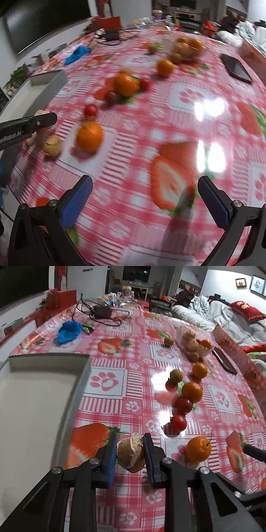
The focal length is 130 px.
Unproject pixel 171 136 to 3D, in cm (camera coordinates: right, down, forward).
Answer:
(4.5, 0.4, 14.6)

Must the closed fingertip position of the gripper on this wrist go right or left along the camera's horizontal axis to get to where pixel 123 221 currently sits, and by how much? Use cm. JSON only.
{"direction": "left", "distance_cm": 2.4}

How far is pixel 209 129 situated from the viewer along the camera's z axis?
0.475 ft

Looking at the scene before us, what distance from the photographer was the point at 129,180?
0.407ft

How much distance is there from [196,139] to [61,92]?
281 millimetres

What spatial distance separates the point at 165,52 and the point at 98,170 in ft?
1.108

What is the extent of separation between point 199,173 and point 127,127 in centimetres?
10.3

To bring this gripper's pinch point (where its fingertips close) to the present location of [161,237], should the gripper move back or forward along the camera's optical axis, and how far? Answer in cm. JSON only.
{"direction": "back", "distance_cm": 4.0}

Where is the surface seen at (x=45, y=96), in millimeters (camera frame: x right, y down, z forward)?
(-182, -76, 206)

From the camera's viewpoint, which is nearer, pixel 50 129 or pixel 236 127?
pixel 236 127

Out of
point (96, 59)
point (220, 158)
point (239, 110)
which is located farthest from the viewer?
point (96, 59)

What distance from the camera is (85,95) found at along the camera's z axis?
0.215 m

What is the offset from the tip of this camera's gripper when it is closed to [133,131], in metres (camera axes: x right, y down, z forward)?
(-0.013, -0.046, 0.031)

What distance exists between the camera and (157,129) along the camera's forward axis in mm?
154

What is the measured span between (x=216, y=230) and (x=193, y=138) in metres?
0.113

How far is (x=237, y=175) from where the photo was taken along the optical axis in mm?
105

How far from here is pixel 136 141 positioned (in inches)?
5.86

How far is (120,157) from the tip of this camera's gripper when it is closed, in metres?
0.034

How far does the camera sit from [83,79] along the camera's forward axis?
0.836ft

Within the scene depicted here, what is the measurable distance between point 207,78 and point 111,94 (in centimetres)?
19.4

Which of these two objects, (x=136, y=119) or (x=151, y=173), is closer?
(x=151, y=173)

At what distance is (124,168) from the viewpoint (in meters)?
0.132

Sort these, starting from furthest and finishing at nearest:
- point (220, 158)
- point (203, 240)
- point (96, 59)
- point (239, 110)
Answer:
point (96, 59), point (239, 110), point (220, 158), point (203, 240)

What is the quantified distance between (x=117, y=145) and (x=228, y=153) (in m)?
0.140

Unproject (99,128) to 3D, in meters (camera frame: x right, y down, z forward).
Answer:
(-0.038, -0.006, 0.139)

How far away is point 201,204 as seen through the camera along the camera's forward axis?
9.9 centimetres

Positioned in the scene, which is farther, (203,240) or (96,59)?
(96,59)
